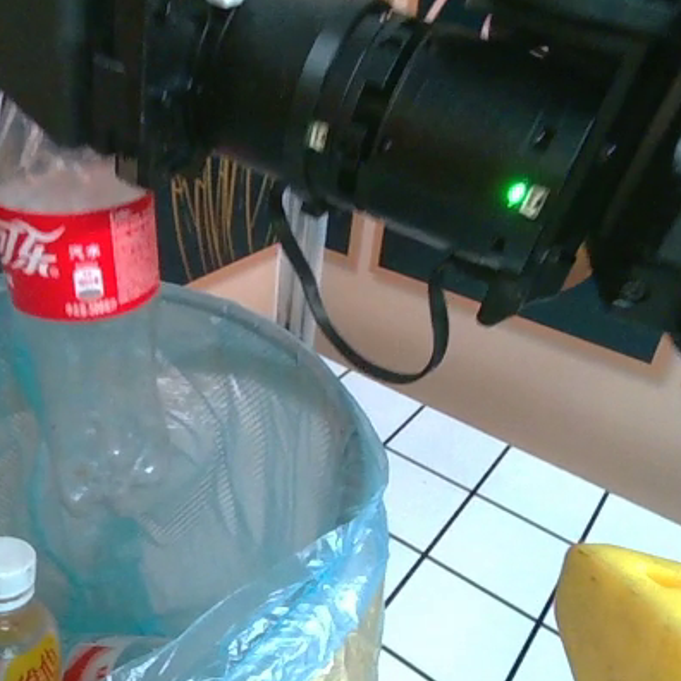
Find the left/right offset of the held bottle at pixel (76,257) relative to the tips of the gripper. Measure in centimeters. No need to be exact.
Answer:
Probably 7 cm to the left.
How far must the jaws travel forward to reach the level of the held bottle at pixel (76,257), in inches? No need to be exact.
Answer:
I'd say 7 in.
